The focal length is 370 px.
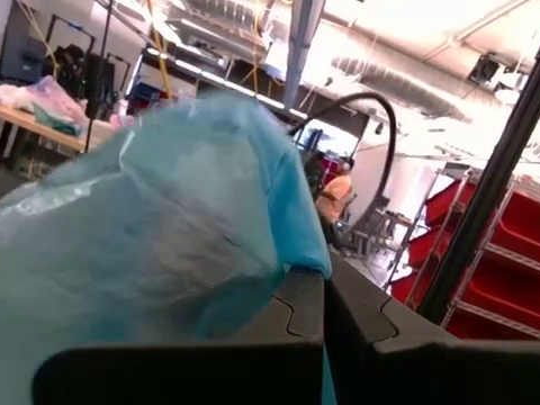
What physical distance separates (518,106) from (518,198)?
1446 mm

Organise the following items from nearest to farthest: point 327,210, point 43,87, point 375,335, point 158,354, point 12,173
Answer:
point 158,354 < point 375,335 < point 43,87 < point 12,173 < point 327,210

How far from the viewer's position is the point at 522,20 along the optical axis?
115.66 inches

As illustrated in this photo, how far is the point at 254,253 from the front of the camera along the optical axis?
0.345ft

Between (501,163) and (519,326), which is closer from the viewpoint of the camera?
(501,163)

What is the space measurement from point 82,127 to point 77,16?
3.02 m

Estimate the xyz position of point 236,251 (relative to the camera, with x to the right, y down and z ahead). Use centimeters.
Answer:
(-0.9, 1.4, 10.6)

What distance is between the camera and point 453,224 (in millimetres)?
2112

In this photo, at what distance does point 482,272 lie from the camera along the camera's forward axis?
178.8cm

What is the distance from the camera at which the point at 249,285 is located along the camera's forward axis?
10.4 cm

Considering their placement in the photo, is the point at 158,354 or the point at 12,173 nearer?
the point at 158,354

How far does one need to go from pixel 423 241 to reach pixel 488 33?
89.46 inches

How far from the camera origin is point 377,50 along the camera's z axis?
4064 millimetres

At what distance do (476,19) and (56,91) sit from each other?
3505mm

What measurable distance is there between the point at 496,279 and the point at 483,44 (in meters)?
2.74

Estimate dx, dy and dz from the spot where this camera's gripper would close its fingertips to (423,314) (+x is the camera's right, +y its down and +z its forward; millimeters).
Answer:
(252, 175, 509)

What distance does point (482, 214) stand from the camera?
1.906ft

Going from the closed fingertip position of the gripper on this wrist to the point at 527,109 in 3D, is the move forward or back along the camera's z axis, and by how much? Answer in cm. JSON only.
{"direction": "forward", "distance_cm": 44.5}

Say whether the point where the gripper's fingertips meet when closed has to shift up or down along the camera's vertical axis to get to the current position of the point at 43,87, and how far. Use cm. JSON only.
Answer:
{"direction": "up", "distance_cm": 79.8}

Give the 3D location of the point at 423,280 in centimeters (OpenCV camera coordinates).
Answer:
(95.9, 48.9, 221.8)

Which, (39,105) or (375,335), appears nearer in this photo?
(375,335)

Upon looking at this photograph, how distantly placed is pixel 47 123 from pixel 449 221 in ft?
8.35

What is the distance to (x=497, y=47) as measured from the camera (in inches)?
134.05

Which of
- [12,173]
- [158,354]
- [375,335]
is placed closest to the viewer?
[158,354]

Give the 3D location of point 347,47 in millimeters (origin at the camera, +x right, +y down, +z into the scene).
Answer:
(869, -1739, 4061)

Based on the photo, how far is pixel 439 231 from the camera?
2.19 m

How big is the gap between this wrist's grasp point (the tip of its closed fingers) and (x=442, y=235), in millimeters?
2282
